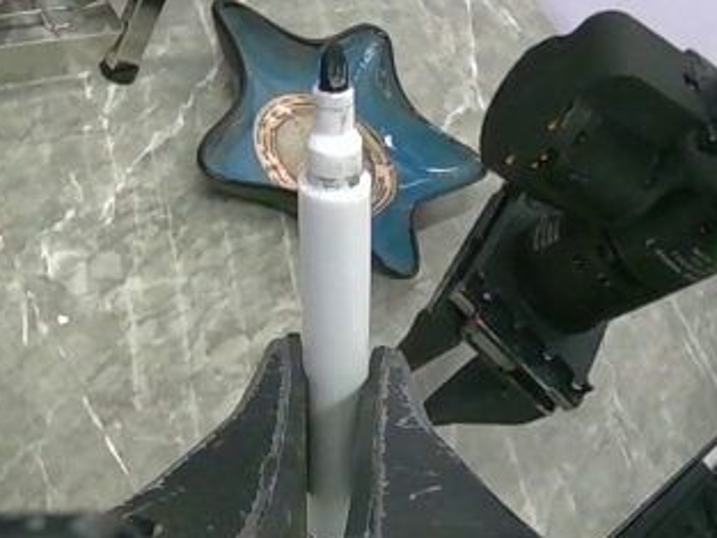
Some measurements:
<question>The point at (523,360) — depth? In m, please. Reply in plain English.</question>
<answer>Relative to the camera, the point at (523,360) sits at a depth of 0.398 m.</answer>
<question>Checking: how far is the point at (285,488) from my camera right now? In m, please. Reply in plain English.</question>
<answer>Seen from the camera, the point at (285,488) lies at a depth of 0.091 m.</answer>
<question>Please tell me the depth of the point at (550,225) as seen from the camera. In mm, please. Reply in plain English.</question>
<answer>Measured from the camera, the point at (550,225) is 399 mm away.</answer>
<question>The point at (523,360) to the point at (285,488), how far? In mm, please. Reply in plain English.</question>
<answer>The distance from the point at (523,360) to the point at (285,488) is 319 mm.</answer>
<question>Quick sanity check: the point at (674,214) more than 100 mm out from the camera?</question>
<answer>yes</answer>
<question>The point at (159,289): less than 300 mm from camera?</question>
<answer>no</answer>
